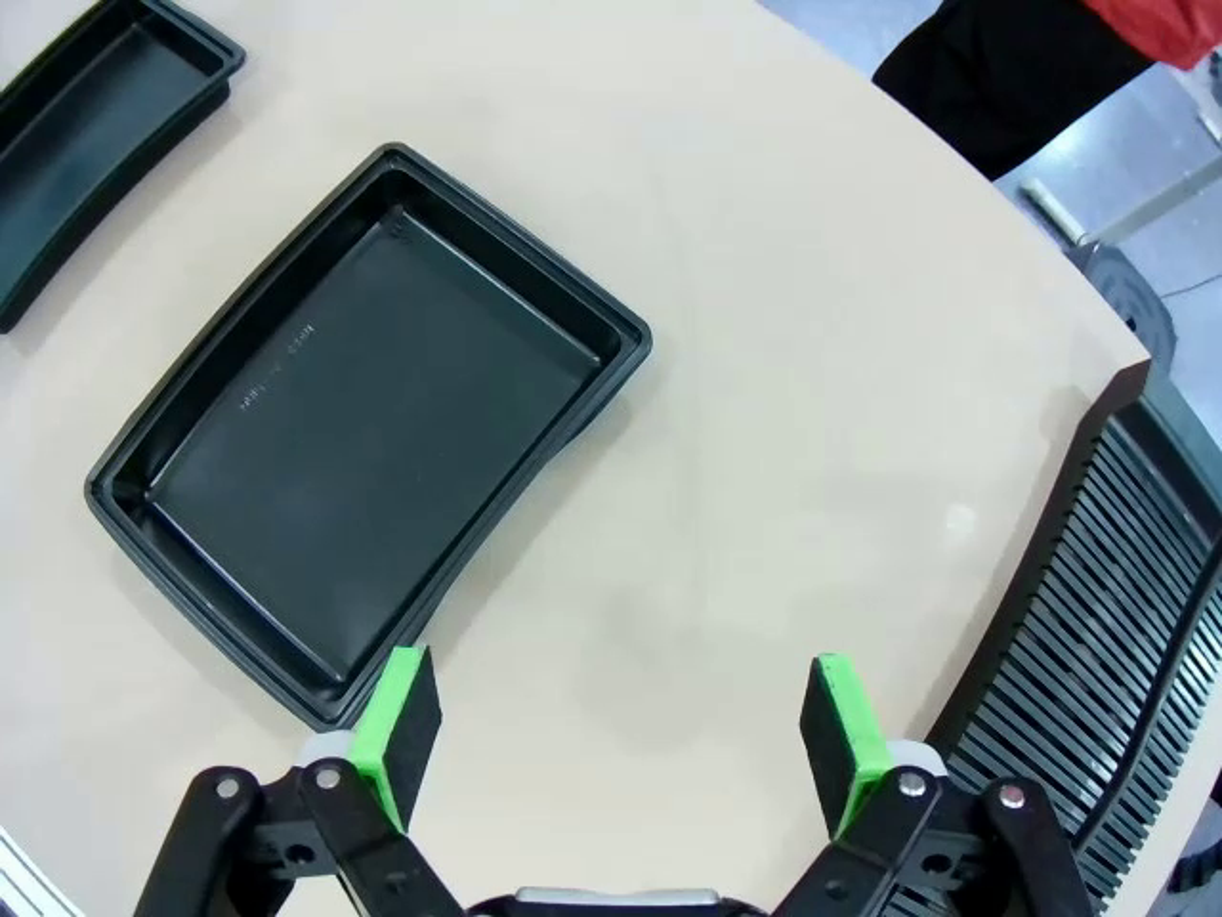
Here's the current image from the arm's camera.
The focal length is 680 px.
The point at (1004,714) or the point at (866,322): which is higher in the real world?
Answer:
The point at (1004,714) is higher.
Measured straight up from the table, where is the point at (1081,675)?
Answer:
It's 2.3 centimetres up.
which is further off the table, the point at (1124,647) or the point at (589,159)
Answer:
The point at (1124,647) is higher.
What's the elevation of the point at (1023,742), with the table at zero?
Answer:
Its height is 2.3 centimetres.
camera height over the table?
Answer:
It's 26.4 centimetres up.
